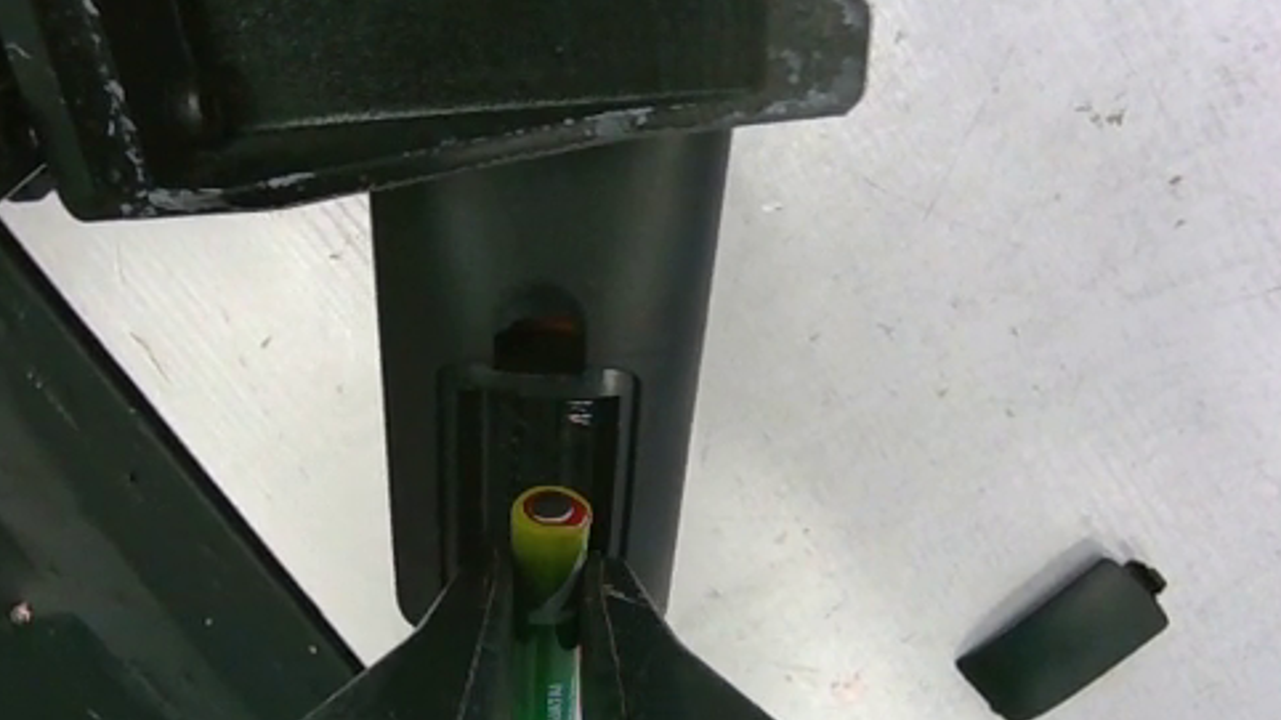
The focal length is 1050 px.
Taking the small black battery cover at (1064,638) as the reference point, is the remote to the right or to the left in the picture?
left

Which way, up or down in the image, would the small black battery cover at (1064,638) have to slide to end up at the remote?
up

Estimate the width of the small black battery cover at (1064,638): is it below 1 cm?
nope

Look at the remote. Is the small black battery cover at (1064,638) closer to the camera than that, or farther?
farther

